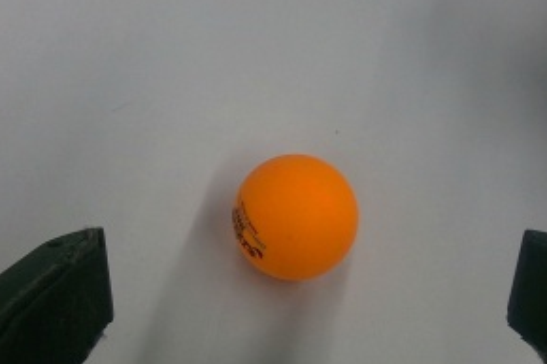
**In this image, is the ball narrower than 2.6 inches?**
yep

